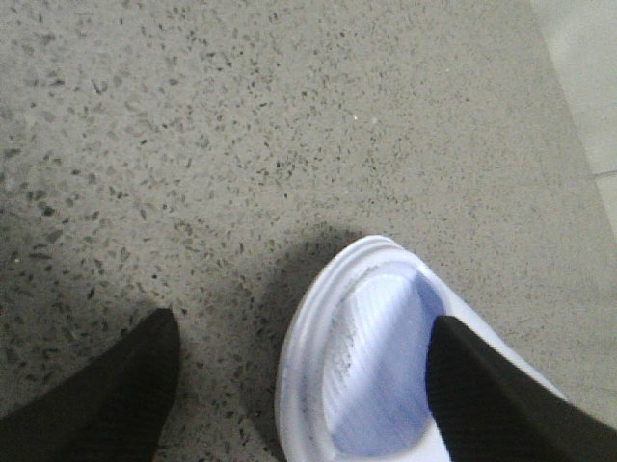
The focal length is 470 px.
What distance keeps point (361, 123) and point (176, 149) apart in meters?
0.10

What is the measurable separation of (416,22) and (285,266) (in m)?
0.16

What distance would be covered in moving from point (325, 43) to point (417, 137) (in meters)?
0.07

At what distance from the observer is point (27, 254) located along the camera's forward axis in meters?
0.11

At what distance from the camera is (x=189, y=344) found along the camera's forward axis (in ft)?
0.46

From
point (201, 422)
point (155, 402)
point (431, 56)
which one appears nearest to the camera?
point (155, 402)

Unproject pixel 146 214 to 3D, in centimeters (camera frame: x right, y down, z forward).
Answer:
(-4.6, 0.1, 13.5)

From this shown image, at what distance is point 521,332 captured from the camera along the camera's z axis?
307mm

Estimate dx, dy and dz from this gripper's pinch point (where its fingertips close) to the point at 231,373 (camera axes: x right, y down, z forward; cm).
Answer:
(-2.4, 1.8, 3.2)

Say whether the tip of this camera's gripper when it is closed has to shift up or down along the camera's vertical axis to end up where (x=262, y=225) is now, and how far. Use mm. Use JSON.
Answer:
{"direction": "up", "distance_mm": 28}

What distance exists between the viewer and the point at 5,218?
11.0cm

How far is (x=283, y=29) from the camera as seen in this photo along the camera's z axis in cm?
18.4

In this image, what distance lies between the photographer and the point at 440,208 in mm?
252

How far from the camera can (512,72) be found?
35.0 cm

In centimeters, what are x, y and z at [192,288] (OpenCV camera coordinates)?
(-3.5, 2.3, 14.2)

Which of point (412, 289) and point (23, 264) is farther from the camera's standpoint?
point (412, 289)

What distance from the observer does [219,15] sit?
0.16 meters

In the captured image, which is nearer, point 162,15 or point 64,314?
point 64,314

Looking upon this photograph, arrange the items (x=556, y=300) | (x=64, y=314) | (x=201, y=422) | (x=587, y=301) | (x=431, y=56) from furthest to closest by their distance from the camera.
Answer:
(x=587, y=301), (x=556, y=300), (x=431, y=56), (x=201, y=422), (x=64, y=314)

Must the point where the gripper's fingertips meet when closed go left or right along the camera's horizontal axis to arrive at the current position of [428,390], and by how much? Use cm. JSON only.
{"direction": "right", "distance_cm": 2.9}

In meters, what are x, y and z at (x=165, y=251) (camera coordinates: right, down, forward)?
(-0.041, 0.012, 0.137)

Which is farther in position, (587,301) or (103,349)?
(587,301)

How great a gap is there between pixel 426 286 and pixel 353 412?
0.195 ft

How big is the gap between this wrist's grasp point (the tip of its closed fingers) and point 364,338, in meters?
0.06

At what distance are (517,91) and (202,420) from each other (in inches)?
12.57

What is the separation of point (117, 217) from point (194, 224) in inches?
0.93

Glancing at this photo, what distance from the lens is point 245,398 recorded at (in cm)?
15.1
